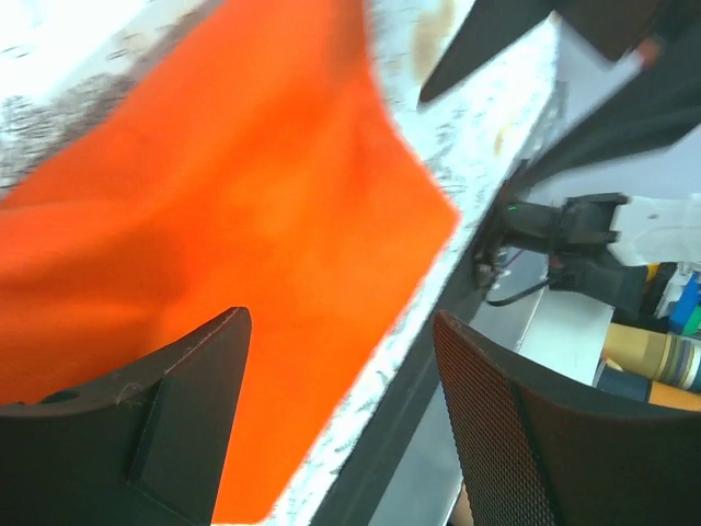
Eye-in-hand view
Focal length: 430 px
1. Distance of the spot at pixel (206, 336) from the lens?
112 millimetres.
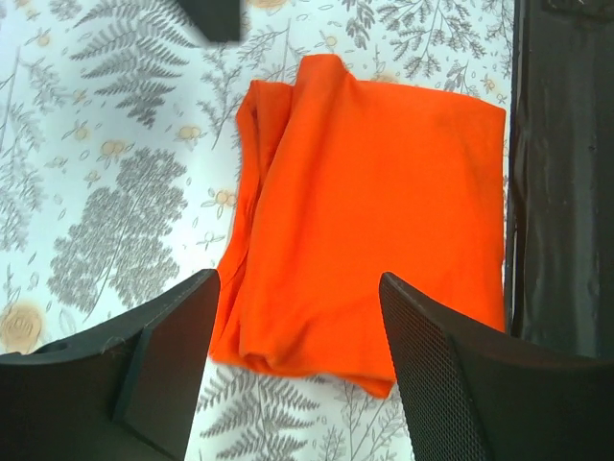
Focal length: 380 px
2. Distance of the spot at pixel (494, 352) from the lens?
70 millimetres.
